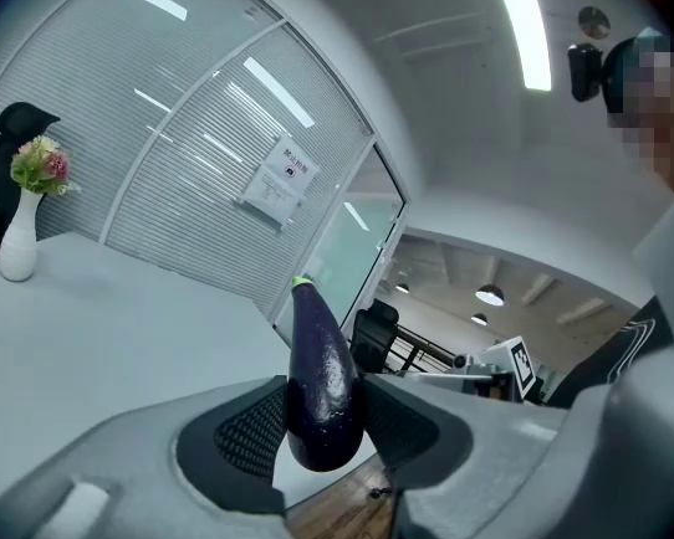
1. Say the depth of the eggplant.
0.09 meters.
2. Checking: how far is the point at (205, 299) from the point at (352, 160)?
1.49 meters.
3. Range to the point at (444, 280)?
5.99 meters.
